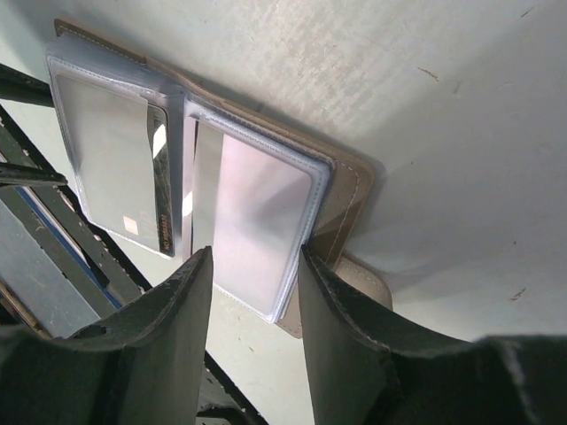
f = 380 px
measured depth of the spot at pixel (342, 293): 4in
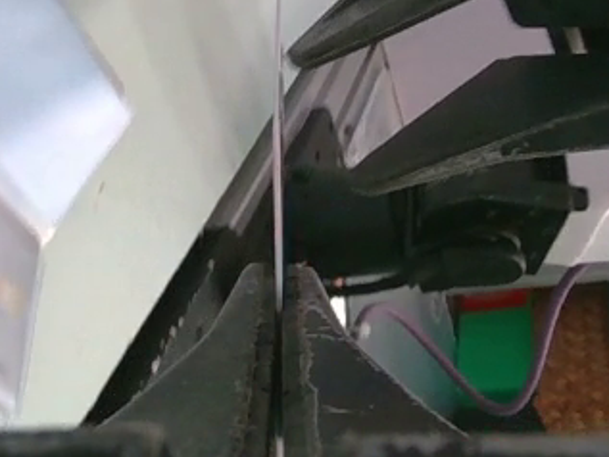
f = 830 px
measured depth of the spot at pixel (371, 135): 26in
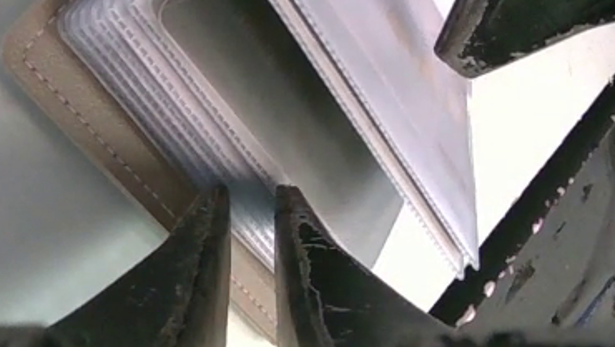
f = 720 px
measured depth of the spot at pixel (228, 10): 5in
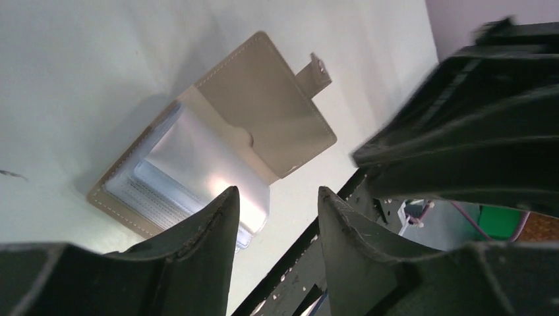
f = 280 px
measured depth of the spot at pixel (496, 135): 5in
